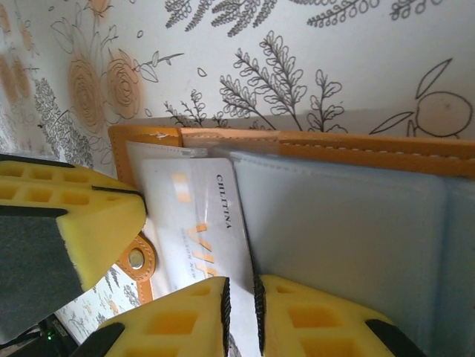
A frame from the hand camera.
The forward offset of the white VIP credit card at pixel (191,197) from the gripper's fingertips along the gripper's axis is 2.4cm.
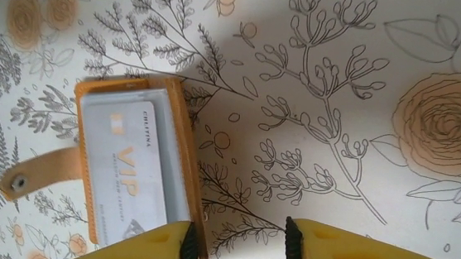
The forward offset of the white VIP credit card from the gripper's fingertips along the gripper's axis is 8.2cm.
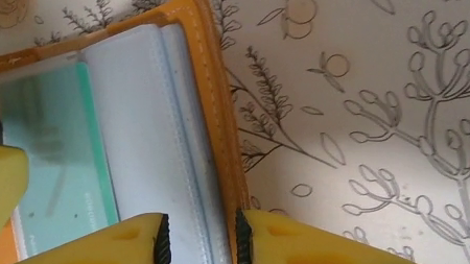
The forward offset of the teal credit card from the gripper's fingertips along the gripper's axis is 6.6cm.
